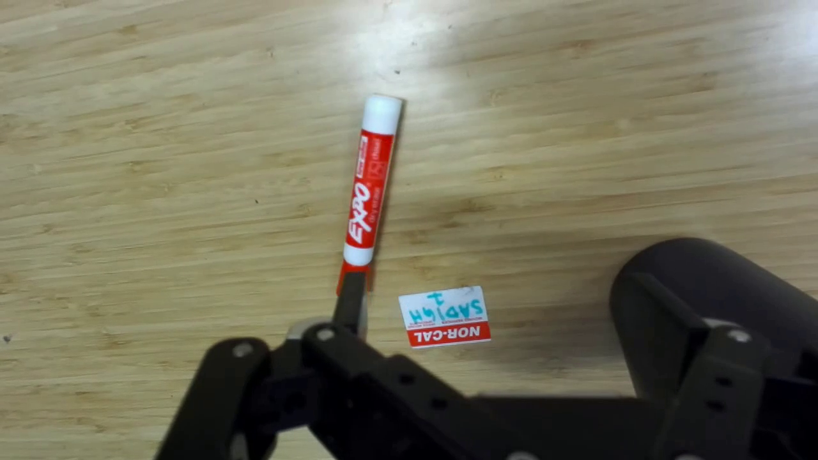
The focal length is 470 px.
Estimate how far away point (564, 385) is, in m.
0.291
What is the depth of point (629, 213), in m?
0.248
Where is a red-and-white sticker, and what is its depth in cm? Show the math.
Location: (444, 314)
Edges: (405, 323), (486, 312)
Size in pixels = sqrt((486 - 405)^2 + (323 - 312)^2) = 82 px
Actual size: about 5.1 cm
Distance = focal length * actual size / size in pixels = 470 * 5.1 / 82 = 29.2 cm
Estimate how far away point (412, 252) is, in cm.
27.5
